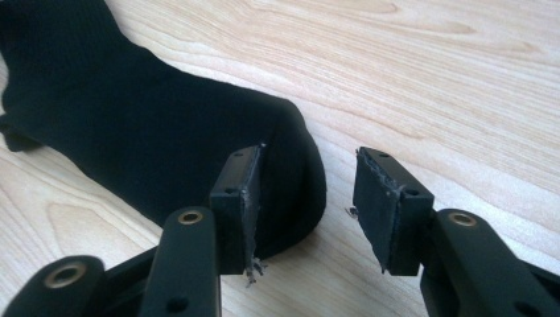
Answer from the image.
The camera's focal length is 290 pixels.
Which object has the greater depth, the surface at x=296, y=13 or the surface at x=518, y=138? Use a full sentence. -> Of the pair the surface at x=296, y=13 and the surface at x=518, y=138, the one farther out is the surface at x=296, y=13.
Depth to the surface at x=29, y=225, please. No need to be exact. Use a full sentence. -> The distance between the lens and the surface at x=29, y=225 is 0.14 m.
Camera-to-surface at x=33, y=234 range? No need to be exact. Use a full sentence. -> Relative to the camera, the surface at x=33, y=234 sits at a depth of 0.14 m.
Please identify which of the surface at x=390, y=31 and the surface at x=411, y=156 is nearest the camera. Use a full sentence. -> The nearer to the camera, of the surface at x=390, y=31 and the surface at x=411, y=156, is the surface at x=411, y=156.
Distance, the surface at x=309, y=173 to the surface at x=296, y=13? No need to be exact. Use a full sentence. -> The real-world distance between the surface at x=309, y=173 and the surface at x=296, y=13 is approximately 0.13 m.
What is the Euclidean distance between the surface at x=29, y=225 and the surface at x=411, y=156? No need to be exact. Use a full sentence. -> The surface at x=29, y=225 and the surface at x=411, y=156 are 0.19 m apart.
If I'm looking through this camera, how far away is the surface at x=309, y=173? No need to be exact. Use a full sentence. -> In camera coordinates, the surface at x=309, y=173 has a depth of 0.13 m.
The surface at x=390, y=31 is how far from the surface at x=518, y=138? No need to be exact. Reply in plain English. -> Straight-line distance, the surface at x=518, y=138 to the surface at x=390, y=31: 0.10 m.
